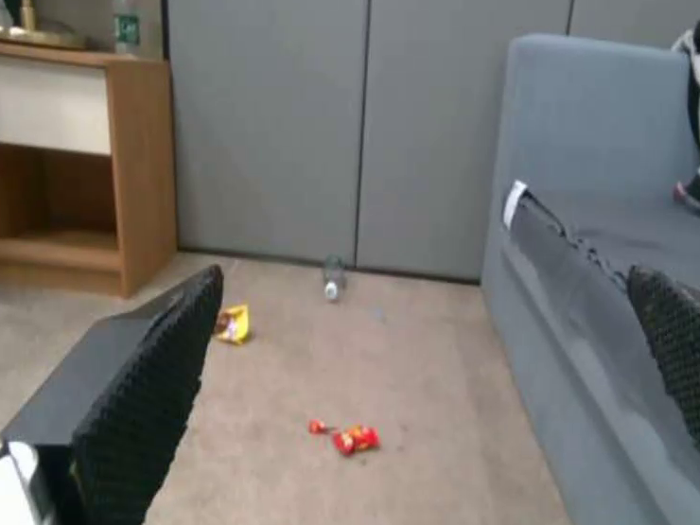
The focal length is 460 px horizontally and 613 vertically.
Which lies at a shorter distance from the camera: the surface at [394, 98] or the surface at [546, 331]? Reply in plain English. the surface at [546, 331]
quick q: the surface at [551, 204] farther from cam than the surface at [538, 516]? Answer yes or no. yes
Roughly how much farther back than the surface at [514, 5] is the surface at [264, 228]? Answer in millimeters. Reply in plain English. Something like 248 millimeters.
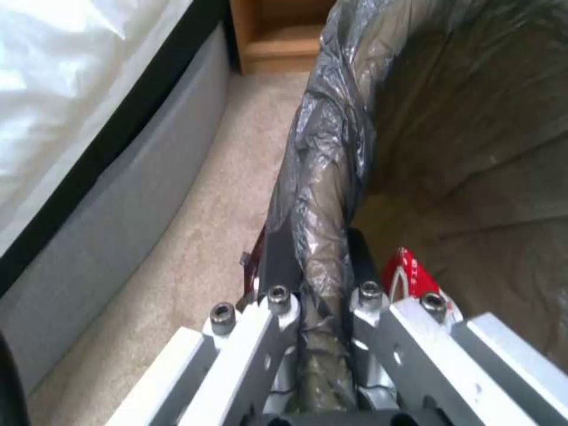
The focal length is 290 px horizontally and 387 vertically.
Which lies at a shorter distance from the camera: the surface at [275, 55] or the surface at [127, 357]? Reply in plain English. the surface at [127, 357]
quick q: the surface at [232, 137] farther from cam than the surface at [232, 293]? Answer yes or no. yes
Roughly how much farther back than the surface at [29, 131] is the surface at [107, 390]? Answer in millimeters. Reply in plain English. Something like 164 millimeters.
